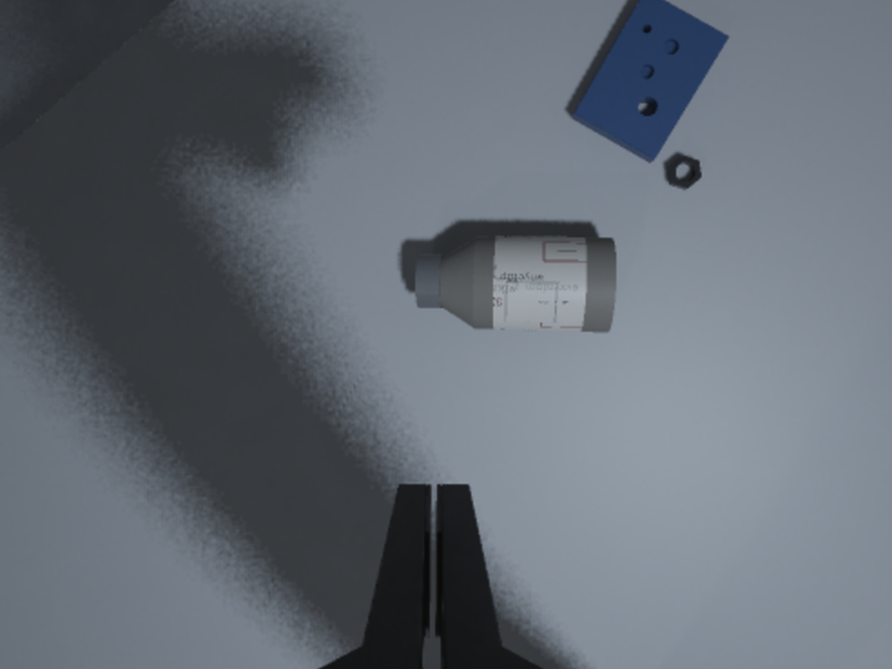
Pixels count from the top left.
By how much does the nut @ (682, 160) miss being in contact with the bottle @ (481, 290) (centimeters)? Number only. 4.8
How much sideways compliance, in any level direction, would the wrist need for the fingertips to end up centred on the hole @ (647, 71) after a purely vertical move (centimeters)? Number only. 17.2
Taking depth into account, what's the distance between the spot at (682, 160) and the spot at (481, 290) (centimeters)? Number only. 13.7
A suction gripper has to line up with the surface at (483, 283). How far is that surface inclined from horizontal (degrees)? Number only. 1
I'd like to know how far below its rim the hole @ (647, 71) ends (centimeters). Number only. 0.5
